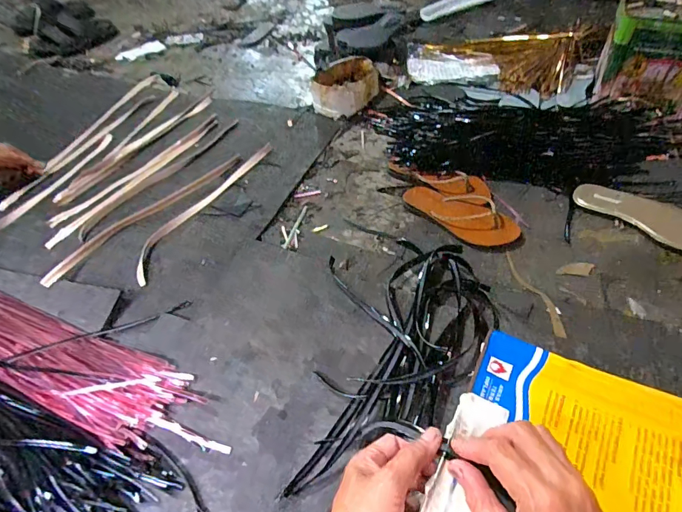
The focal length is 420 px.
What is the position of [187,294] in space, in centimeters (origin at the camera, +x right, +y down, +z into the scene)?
(-26.8, 6.8, 76.9)

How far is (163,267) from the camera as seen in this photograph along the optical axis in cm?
81.1

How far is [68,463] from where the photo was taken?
580 mm

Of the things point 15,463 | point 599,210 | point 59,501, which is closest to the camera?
point 59,501

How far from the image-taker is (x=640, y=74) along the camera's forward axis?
91.4 centimetres

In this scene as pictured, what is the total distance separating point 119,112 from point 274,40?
0.590 meters

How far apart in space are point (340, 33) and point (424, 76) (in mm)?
278

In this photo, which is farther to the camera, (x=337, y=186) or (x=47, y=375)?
(x=337, y=186)

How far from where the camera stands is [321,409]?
59.6 centimetres

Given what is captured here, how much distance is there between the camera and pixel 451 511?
309 millimetres

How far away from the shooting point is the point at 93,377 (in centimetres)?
67.1

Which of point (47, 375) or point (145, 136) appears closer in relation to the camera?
point (47, 375)

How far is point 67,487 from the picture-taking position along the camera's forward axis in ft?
1.848

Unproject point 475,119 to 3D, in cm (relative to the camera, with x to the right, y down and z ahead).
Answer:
(33.7, -34.0, 101.1)

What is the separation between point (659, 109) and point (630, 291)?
1.736 feet

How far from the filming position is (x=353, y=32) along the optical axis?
3.894 feet

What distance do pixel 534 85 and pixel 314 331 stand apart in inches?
35.27

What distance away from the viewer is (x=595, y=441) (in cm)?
32.0

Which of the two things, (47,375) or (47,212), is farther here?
(47,212)

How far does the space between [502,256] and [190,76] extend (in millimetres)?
1132

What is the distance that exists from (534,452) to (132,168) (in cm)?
103.9

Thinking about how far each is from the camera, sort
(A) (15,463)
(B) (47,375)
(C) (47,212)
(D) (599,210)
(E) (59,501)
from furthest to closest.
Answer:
(C) (47,212), (D) (599,210), (B) (47,375), (A) (15,463), (E) (59,501)

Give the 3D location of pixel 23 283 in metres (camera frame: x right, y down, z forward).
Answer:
(-0.623, 0.054, 0.889)
